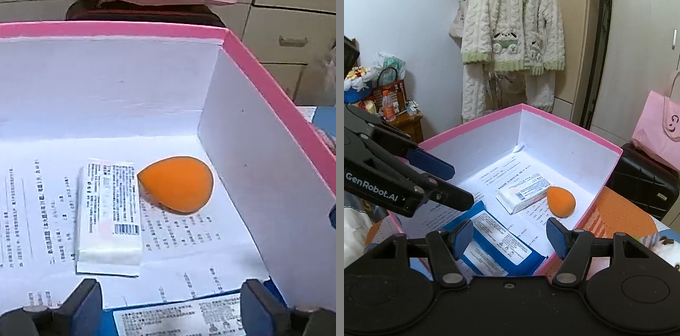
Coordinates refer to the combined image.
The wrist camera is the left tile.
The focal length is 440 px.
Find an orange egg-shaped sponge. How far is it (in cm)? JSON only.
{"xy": [176, 191], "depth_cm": 31.5}
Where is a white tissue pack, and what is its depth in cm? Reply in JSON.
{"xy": [108, 223], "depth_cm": 28.1}
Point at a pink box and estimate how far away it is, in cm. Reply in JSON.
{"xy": [285, 105], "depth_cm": 26.9}
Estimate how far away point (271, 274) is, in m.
0.30
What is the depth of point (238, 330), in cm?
24.9
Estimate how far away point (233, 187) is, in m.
0.34
